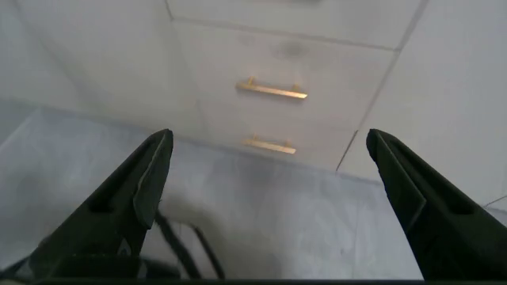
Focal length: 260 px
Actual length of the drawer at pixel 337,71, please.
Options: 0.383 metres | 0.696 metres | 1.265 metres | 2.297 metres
0.383 metres
